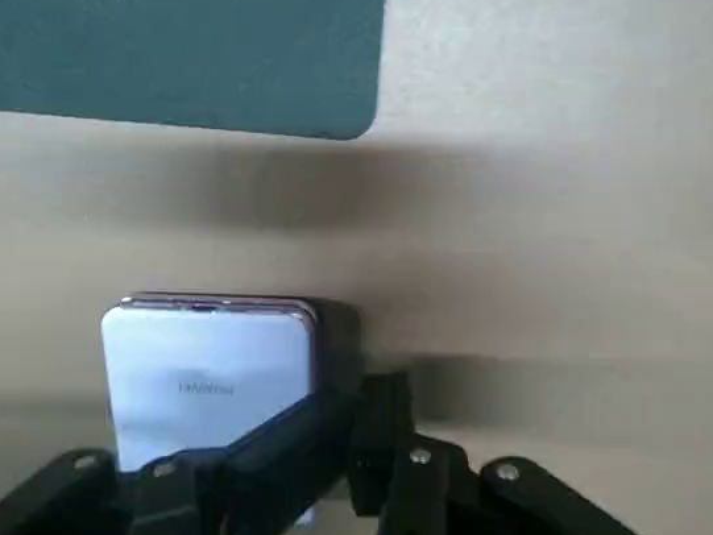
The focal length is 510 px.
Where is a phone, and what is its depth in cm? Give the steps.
Pixel: (207, 373)
Edges: (107, 388), (323, 355)
Span in the image = sqrt((323 - 107)**2 + (388 - 355)**2) = 219 px
Real span ~ 7.7 cm
Distance = focal length * real span / span in the image = 510 * 7.7 / 219 = 17.9 cm
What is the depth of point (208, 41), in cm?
16.2
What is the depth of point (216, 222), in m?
0.176
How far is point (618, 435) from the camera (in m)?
0.192
